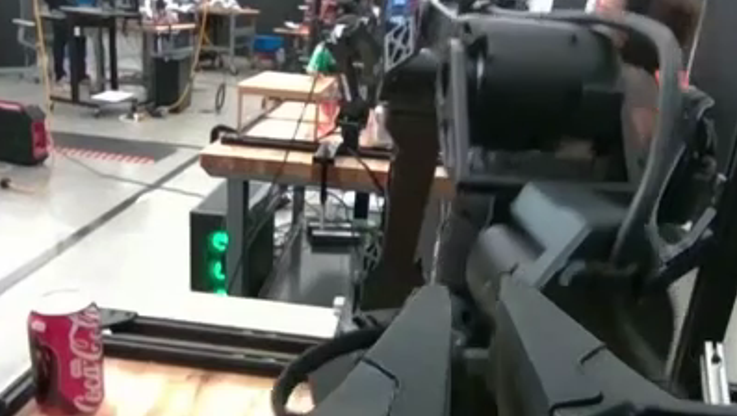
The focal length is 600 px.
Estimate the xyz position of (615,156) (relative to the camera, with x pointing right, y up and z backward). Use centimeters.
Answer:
(10.6, 2.2, -25.3)

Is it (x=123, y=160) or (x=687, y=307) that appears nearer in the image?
(x=687, y=307)

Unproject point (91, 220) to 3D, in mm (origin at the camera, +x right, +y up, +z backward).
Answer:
(-1569, -69, -3481)

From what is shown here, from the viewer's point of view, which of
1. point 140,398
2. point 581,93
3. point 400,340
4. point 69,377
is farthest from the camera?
point 140,398

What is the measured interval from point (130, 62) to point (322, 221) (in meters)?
3.756

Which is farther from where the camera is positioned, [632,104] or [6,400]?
[6,400]

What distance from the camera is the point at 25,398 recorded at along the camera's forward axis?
0.635m

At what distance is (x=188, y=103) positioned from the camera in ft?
18.961

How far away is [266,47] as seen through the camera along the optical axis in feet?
17.722

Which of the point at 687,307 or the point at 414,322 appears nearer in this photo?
the point at 414,322

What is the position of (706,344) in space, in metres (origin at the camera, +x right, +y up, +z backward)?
(0.383, -0.154, -0.659)

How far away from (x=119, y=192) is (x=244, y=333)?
11.362ft

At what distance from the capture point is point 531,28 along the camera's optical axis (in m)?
0.254

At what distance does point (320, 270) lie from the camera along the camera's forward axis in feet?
9.169

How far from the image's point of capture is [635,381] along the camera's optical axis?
65 mm

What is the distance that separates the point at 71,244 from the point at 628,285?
3.398 m

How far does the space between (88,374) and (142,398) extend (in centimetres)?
7.3

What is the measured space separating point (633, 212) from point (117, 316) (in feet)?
2.440

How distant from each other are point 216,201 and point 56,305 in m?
1.755

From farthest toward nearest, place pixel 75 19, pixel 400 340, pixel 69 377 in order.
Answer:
pixel 75 19 > pixel 69 377 > pixel 400 340

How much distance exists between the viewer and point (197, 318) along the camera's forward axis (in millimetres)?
832

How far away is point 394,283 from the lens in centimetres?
61.6

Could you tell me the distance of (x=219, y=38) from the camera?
547.5 centimetres
